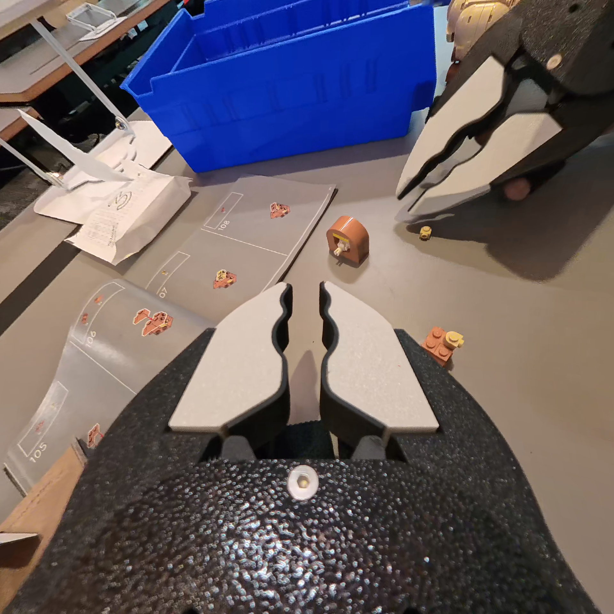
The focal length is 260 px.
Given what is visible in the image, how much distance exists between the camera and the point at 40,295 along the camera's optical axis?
0.289 meters

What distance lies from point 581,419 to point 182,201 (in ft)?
1.268

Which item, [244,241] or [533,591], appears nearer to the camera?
[533,591]

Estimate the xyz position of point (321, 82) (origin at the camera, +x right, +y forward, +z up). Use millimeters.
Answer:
(13, 238, 207)

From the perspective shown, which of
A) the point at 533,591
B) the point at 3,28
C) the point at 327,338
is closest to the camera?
the point at 533,591

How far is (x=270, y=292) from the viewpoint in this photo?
116 mm

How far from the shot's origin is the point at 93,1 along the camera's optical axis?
4.248ft

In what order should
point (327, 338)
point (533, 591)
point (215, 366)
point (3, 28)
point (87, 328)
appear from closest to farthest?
point (533, 591)
point (215, 366)
point (327, 338)
point (87, 328)
point (3, 28)

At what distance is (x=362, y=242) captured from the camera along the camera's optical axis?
0.204 meters

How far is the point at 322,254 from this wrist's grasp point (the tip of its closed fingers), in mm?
98

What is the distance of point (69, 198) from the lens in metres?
0.371

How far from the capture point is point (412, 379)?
0.246 feet

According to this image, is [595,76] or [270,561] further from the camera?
[595,76]

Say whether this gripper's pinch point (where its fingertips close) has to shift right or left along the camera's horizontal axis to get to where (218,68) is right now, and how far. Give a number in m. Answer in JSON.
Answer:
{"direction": "left", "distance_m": 0.078}

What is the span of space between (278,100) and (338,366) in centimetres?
28.5

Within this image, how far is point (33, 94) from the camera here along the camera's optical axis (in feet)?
3.534

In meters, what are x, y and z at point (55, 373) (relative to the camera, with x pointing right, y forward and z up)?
(-0.227, 0.233, -0.060)

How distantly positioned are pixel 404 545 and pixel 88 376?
9.47 inches

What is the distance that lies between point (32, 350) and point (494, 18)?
54.4 cm

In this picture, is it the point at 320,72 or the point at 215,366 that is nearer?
the point at 215,366

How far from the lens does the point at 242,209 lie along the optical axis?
11.09 inches

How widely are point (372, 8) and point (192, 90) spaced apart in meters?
0.271

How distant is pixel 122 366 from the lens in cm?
18.4

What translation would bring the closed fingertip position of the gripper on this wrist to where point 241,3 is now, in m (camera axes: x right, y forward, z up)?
(-0.084, 0.189, 0.381)

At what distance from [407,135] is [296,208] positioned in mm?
152

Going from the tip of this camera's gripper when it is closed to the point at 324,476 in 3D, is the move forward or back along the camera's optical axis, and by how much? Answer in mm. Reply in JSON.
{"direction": "back", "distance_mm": 93}

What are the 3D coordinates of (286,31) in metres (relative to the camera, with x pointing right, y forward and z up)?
(-0.028, 0.350, 0.375)
